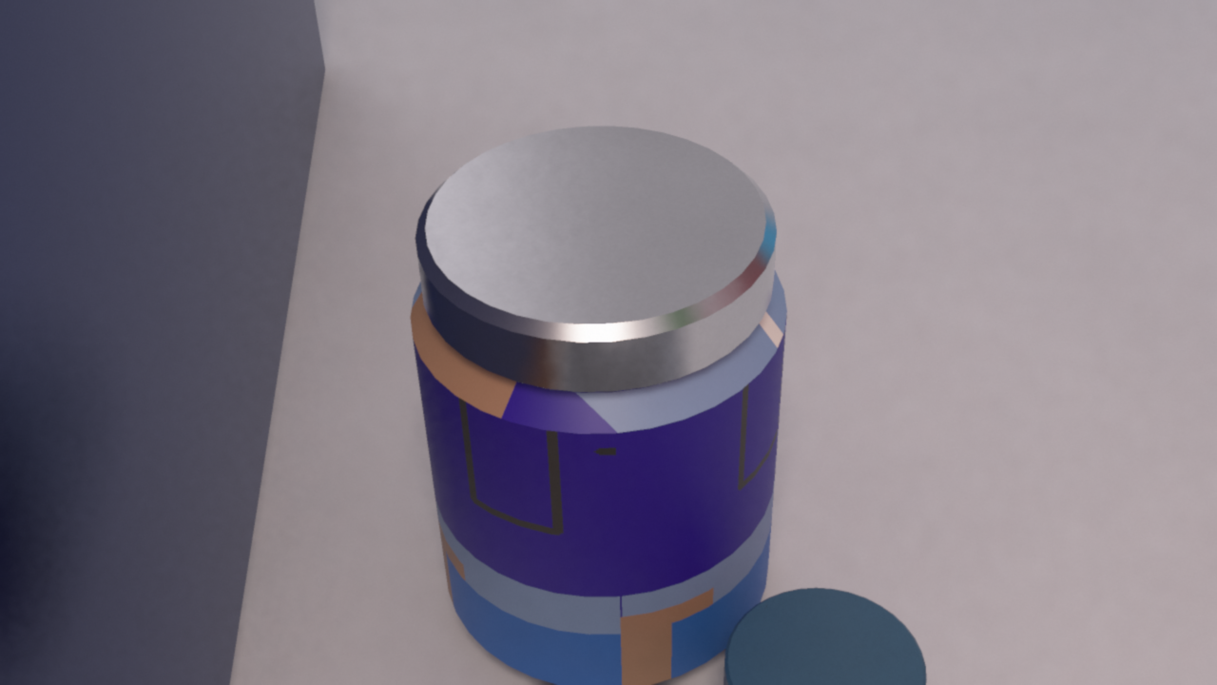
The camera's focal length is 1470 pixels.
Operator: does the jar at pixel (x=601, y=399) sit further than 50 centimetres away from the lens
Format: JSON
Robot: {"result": false}
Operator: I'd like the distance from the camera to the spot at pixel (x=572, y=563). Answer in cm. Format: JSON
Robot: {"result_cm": 27.1}
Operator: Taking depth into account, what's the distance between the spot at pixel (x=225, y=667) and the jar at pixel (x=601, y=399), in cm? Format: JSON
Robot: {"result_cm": 10.9}
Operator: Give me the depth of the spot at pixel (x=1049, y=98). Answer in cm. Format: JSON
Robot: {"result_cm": 47.4}
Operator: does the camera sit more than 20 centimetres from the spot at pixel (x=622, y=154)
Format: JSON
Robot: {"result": true}
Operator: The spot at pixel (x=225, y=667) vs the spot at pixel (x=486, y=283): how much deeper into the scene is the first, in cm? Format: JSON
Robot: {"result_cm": 5.3}
